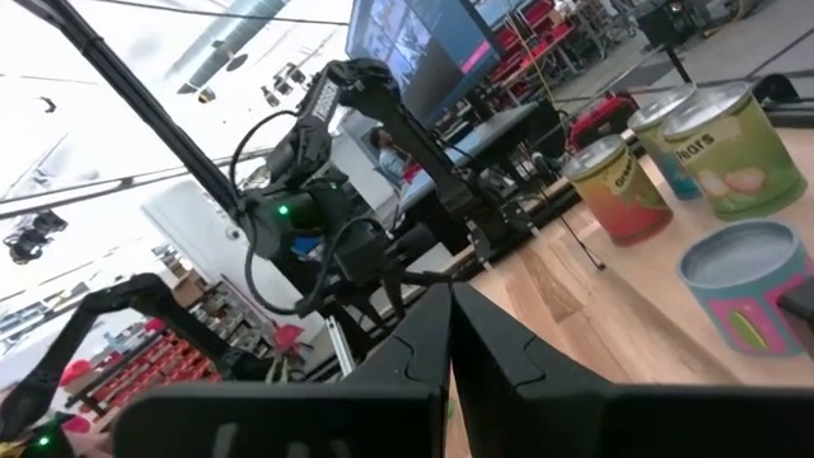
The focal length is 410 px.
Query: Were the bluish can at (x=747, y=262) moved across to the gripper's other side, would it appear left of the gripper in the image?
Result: Yes
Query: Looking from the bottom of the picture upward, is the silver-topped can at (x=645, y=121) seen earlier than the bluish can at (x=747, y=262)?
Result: No
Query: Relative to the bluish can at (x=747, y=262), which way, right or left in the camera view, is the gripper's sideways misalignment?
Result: Left
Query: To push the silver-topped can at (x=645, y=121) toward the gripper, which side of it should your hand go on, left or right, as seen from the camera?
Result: Right
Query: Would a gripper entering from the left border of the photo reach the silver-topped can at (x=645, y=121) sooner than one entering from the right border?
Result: No
